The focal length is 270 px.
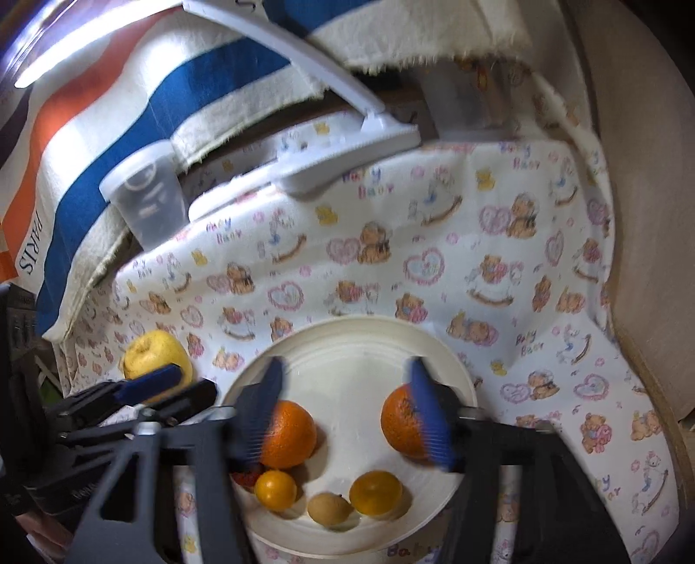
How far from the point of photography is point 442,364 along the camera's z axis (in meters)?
0.177

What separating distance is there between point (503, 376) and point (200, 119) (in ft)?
1.258

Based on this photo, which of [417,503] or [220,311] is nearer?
[417,503]

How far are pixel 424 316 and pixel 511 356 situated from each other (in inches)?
3.69

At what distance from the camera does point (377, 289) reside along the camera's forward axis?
24.2 cm

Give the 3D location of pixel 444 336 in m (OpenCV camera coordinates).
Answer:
(0.091, 0.041, 0.239)

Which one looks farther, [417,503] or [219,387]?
[219,387]

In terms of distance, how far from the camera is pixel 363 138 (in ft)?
0.619

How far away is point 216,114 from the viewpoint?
0.205 metres

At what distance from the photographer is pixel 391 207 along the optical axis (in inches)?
7.81

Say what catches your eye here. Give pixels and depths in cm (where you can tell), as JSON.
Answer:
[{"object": "cream plate", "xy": [348, 347], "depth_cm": 23.3}, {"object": "clear plastic cup", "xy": [146, 195]}, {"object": "brownish round fruit", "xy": [329, 508], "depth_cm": 11.3}]

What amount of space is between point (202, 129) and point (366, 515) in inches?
13.93

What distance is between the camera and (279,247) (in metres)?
0.222

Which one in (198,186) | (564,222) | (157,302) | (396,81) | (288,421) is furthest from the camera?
(198,186)

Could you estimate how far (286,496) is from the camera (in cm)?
12.4

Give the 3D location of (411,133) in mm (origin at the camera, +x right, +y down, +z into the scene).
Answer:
(53, -133, 189)

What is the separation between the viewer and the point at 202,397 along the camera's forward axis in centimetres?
13.2

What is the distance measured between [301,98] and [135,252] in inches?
11.68
